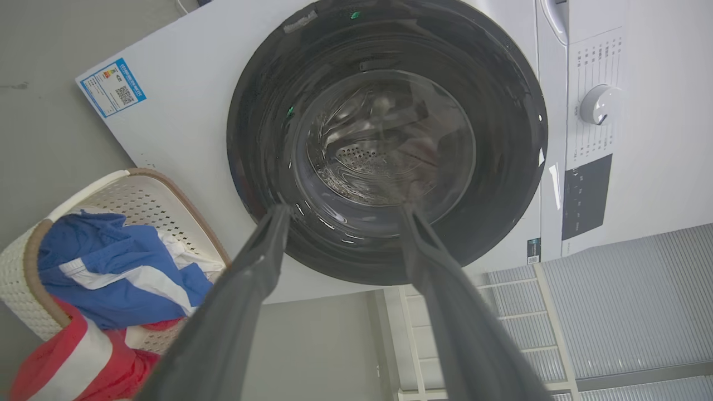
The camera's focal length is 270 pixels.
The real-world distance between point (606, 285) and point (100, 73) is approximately 247cm.
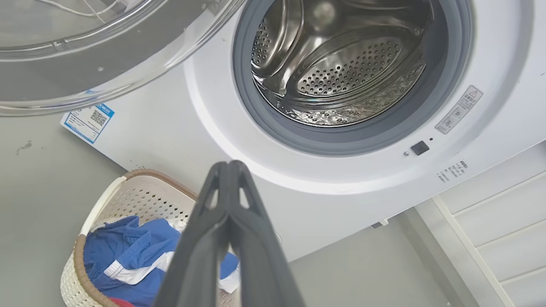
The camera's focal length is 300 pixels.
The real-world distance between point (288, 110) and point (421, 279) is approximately 136cm.
